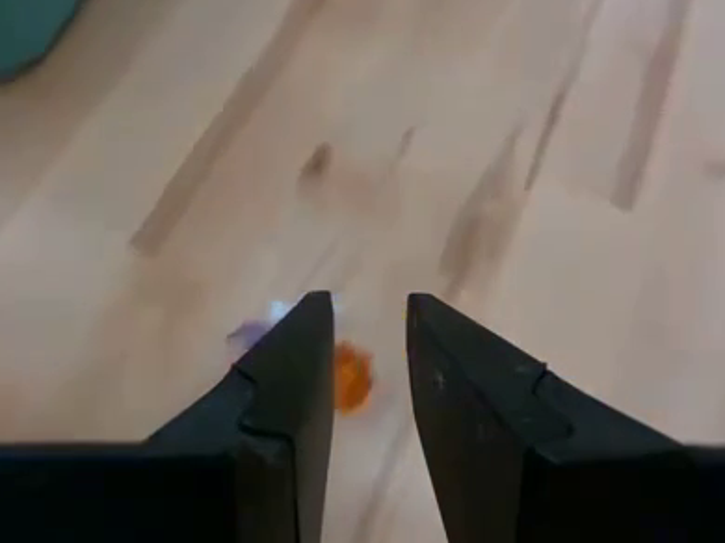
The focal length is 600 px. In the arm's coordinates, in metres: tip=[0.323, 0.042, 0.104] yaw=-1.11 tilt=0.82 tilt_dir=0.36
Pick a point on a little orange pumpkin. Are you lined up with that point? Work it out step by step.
Little orange pumpkin: at (352, 376)
Spot straight below the gripper: (314, 413)
Offset right in the picture ≈ 0.013 m
Offset up in the picture ≈ 0.013 m
Picture right, in the arm's axes = (cos(yaw), sin(yaw)) = (cos(-1.11), sin(-1.11)) = (0.445, -0.896)
Picture up, in the arm's axes = (-sin(yaw), cos(yaw)) = (0.896, 0.445)
Move = offset right × picture right + offset up × picture up = 0.013 × (0.445, -0.896) + 0.013 × (0.896, 0.445) = (0.017, -0.006) m
Goal = tip + move = (0.323, 0.042) + (0.017, -0.006) = (0.340, 0.036) m
Distance to move = √(0.017² + (-0.006)²) = 0.018 m
Lined up (within 0.02 m)? 0.018 < 0.02, so yes
